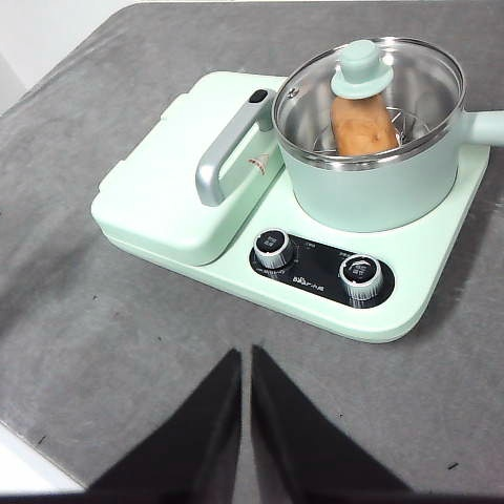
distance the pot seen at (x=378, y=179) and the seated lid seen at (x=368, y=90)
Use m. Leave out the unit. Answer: 0.071
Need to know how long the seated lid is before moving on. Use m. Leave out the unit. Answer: 0.152
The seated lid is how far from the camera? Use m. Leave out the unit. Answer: 0.374
